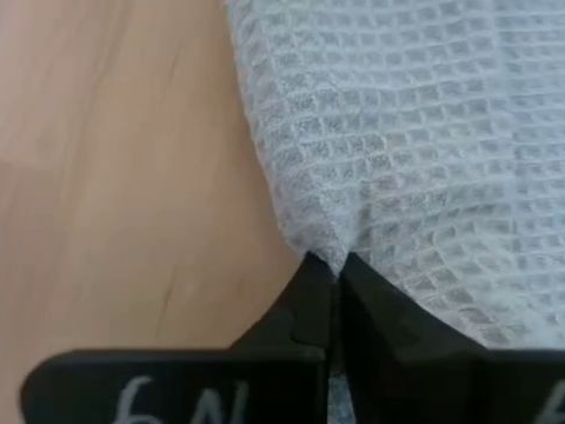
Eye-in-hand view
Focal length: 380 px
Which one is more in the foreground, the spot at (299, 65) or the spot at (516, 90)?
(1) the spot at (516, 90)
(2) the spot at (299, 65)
2
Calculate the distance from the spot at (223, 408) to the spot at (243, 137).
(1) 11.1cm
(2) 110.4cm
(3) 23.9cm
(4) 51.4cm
1
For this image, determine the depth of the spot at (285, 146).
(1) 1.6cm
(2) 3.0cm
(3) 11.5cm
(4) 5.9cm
3
